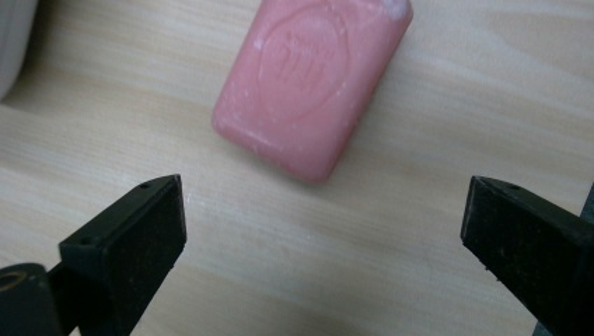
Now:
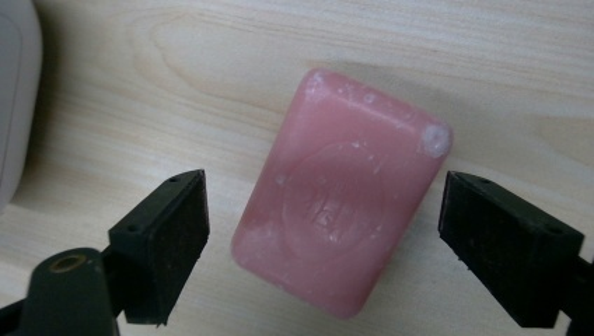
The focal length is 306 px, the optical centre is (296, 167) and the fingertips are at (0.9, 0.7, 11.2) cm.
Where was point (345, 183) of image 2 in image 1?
[315, 44]
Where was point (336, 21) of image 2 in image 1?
out of view
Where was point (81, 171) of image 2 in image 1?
[77, 73]
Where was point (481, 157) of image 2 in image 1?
[439, 50]
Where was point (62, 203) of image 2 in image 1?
[56, 105]
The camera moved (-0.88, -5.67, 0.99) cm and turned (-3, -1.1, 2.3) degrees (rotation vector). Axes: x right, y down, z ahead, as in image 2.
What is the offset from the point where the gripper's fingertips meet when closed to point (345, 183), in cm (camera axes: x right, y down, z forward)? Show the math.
Match in image 1: (315, 44)
Lens distortion: small
Without the rotation = (315, 44) rotated by (3, 1.1, -2.3) degrees = (316, 24)
Shift in y = 24 - 183 = -159 px
Pixels from centre = 24 - 167 = -143 px
Depth = (focal length * move down - pixels from centre * move ahead) / shift = (306 * (-5.67) - (-143) * 0.99) / (-159) = (-1735.02 - (-141.57)) / (-159) = -1593.45 / (-159) = 10.0 cm
Right of the camera = (x - centre x) * depth / focal length = (345 - 296) * 10.0 / 306 = 1.6 cm
Down from the camera = (y - centre y) * depth / focal length = (183 - 167) * 10.0 / 306 = 0.5 cm
From the fingertips = (right, down, depth) - fingertips = (1.6, 0.5, 10.0) - (0.9, 0.7, 11.2) = (0.7, -0.2, -1.2) cm
Is that point where the fingertips would close? yes
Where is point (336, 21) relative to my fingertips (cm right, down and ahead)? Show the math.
Match in image 1: out of view, so can't triangulate
Depth ≈ 12.0 cm
Right of the camera = (x - centre x) * depth / focal length = (336 - 296) * 12.0 / 306 = 1.6 cm
Down from the camera = (y - centre y) * depth / focal length = (21 - 167) * 12.0 / 306 = -5.7 cm
From the fingertips = (right, down, depth) - fingertips = (1.6, -5.7, 12.0) - (0.9, 0.7, 11.2) = (0.7, -6.4, 0.8) cm
Is that point where the fingertips would close? no
